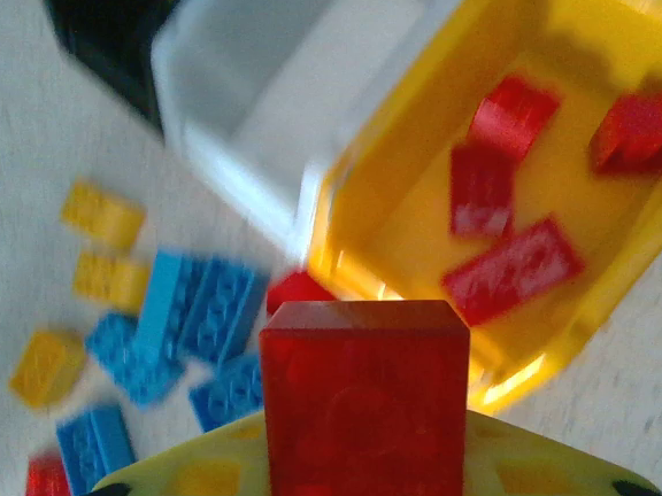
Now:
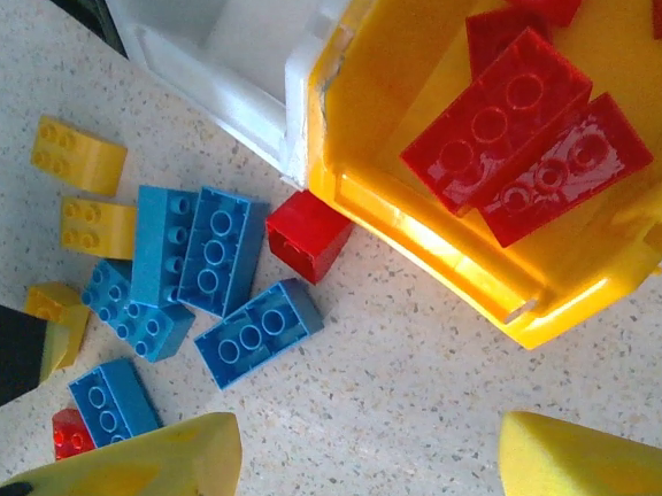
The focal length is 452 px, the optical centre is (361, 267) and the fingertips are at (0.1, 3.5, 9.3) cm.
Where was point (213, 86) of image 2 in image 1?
[236, 172]
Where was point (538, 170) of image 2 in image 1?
[499, 269]
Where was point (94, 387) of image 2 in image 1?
[80, 431]
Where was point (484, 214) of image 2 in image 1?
[457, 298]
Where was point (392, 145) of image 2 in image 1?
[380, 236]
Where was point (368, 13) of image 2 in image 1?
[374, 136]
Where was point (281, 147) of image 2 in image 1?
[288, 228]
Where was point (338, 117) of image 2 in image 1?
[341, 211]
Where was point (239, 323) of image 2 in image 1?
[230, 378]
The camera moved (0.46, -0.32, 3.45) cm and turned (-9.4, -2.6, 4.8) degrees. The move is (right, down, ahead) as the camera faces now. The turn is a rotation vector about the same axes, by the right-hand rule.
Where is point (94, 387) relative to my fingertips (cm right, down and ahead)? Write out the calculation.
In image 1: (80, 431)
Lens distortion: small
Corrected for the turn = (80, 431) rotated by (9.4, 2.6, -4.8) degrees = (130, 368)
Parallax in x = 130 - 94 = 36 px
Pixels from centre = 130 - 361 = -231 px
Depth = (focal length * move right - pixels from centre * move ahead) / parallax = (452 * 0.46 - (-231) * 3.45) / 36 = (207.92 - (-796.95)) / 36 = 1004.87 / 36 = 27.9 cm
Right of the camera: about -16.7 cm
Down from the camera: about 7.5 cm
Offset = (right, down, depth) - fingertips = (-16.7, 7.5, 27.9) - (0.1, 3.5, 9.3) = (-16.8, 4.0, 18.6) cm
Would closing now pinch that exact spot? no
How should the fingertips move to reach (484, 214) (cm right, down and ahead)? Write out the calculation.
In image 1: (457, 298)
Lens distortion: small
Corrected for the turn = (457, 298) rotated by (9.4, 2.6, -4.8) degrees = (478, 215)
Parallax in x = 478 - 484 = -6 px, too small to triangulate
Depth by eye: about 18.3 cm
Right of the camera = (x - centre x) * depth / focal length = (484 - 361) * 18.3 / 452 = 5.0 cm
Down from the camera = (y - centre y) * depth / focal length = (214 - 267) * 18.3 / 452 = -2.1 cm
Offset = (right, down, depth) - fingertips = (5.0, -2.1, 18.3) - (0.1, 3.5, 9.3) = (4.9, -5.6, 9.0) cm
Would closing now pinch that exact spot? no
